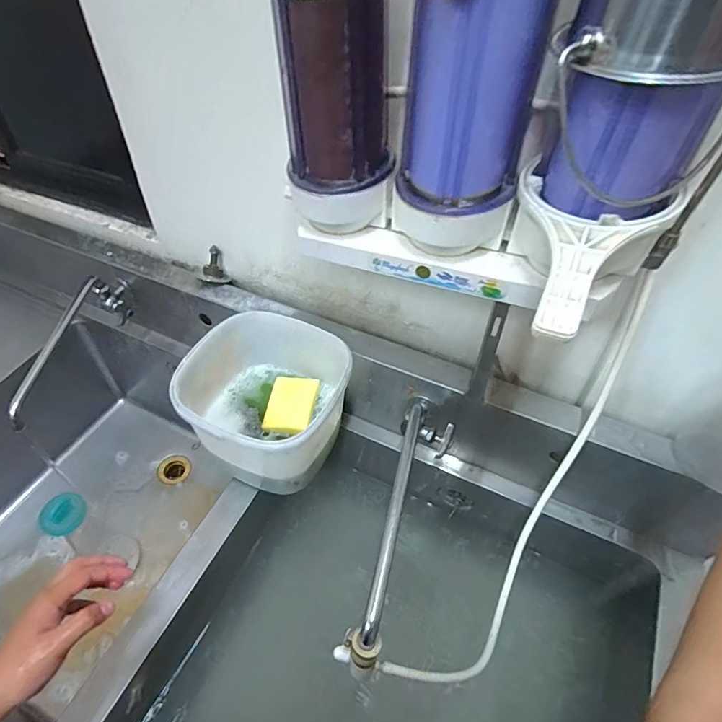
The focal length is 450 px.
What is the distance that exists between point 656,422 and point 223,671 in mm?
680

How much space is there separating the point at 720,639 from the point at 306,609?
1.695ft

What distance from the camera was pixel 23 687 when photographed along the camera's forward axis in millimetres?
295

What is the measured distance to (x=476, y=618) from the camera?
649 mm

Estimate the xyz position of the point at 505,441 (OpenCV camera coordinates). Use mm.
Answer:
(212, 125, 687)

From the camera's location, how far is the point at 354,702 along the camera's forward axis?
57.1 cm

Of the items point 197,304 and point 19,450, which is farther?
point 19,450

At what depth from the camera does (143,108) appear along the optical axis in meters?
0.683

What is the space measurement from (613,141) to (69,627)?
22.17 inches

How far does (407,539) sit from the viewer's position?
0.734m

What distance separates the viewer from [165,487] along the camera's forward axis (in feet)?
3.104

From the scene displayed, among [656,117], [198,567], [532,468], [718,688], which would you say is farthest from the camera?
[532,468]

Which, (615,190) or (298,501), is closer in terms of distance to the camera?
(615,190)

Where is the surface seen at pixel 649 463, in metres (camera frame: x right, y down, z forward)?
(0.345, 0.129, 0.574)

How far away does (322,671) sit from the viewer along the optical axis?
597 millimetres

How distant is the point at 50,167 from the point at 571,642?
130.2 cm

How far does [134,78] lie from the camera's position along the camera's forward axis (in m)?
0.665

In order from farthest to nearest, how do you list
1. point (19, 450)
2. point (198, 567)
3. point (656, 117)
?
point (19, 450)
point (198, 567)
point (656, 117)

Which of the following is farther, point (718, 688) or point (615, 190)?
point (615, 190)

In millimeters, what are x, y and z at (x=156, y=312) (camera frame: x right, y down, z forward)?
(-395, -90, 829)

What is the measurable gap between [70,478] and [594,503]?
1.025 metres

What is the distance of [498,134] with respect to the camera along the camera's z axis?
40.8cm

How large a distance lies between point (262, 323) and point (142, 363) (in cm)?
56.2
